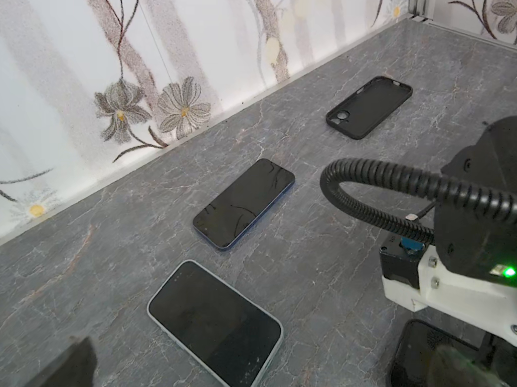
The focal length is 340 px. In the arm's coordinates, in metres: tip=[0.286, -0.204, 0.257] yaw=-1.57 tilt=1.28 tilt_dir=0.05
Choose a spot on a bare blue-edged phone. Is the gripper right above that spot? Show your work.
Bare blue-edged phone: pixel (243, 203)
Going straight down, the gripper lands: below the picture
Gap right in the picture ≈ -0.063 m
Gap up in the picture ≈ 0.271 m
Picture right, in the arm's axes = (cos(yaw), sin(yaw)) = (cos(-1.57), sin(-1.57)) = (0.001, -1.000)
Picture up, in the arm's axes = (-sin(yaw), cos(yaw)) = (1.000, 0.001)
Move = gap right * picture right + gap up * picture up = -0.063 * (0.001, -1.000) + 0.271 * (1.000, 0.001) = (0.271, 0.063) m
Target = tip + move = (0.286, -0.204) + (0.271, 0.063) = (0.557, -0.141) m
Length of the move = sqrt(0.271^2 + 0.063^2) = 0.278 m
Lined up (within 0.02 m)? 0.278 >= 0.02, so no
